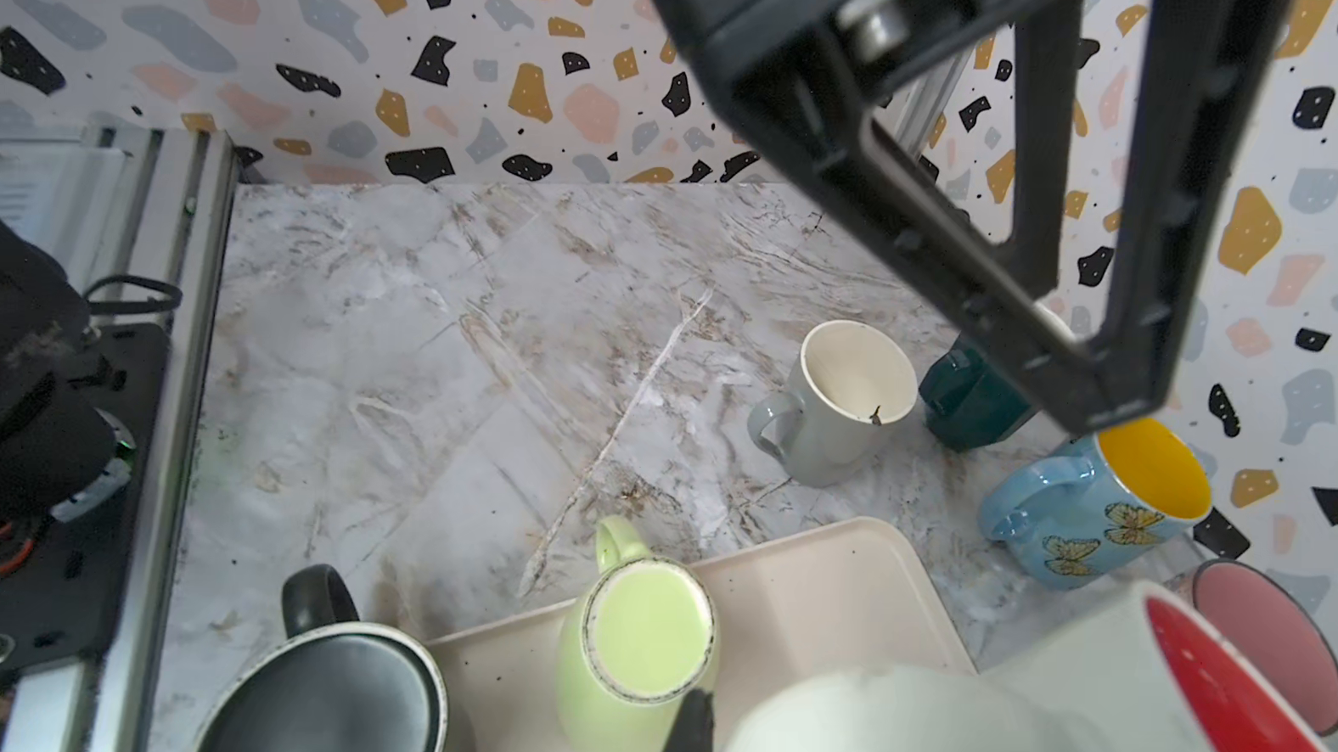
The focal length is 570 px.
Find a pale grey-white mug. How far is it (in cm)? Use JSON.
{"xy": [857, 361], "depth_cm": 40.0}
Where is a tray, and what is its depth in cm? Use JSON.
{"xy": [829, 601], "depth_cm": 38.1}
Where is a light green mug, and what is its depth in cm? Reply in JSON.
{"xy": [636, 650], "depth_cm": 23.7}
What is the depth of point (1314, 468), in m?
0.449
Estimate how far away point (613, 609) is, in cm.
24.3
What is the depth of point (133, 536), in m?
0.303
